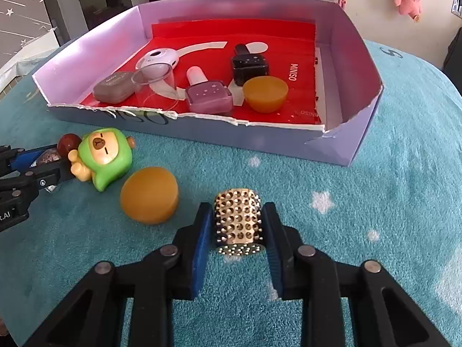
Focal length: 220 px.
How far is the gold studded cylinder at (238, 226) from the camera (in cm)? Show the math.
Real size ≈ 3.5 cm
Edge pixels: (236, 188), (240, 255)
Apparent size = √((240 - 236)² + (255 - 188)²) = 67 px
Depth = focal length · real size / apparent size = 220 · 3.5 / 67 = 11.5 cm
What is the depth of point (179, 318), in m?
0.088
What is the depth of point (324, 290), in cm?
5.5
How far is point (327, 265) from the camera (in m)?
0.067
